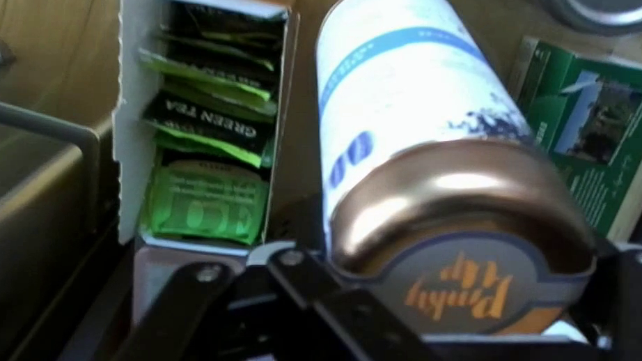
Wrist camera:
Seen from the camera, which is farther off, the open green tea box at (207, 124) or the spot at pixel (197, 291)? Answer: The open green tea box at (207, 124)
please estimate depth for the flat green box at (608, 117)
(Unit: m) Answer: About 0.307 m
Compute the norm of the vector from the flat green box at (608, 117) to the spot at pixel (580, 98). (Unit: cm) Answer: About 2.3 cm
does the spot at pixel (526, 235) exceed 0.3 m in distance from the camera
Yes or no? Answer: No
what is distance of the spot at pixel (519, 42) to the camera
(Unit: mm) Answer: About 347 mm
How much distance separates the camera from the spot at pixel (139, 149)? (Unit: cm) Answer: About 27.8 cm
